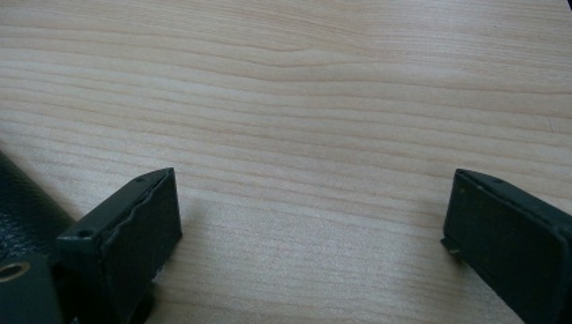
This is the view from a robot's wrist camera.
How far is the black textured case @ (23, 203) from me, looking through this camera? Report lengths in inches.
3.1 in.
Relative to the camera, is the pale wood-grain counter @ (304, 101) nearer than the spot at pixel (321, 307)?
No.
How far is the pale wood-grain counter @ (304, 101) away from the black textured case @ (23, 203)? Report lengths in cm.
9.7 cm.
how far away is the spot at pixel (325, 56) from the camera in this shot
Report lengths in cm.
13.4 cm.
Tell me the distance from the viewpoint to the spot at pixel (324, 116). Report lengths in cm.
11.8 cm.
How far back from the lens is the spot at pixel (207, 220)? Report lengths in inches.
3.9 in.
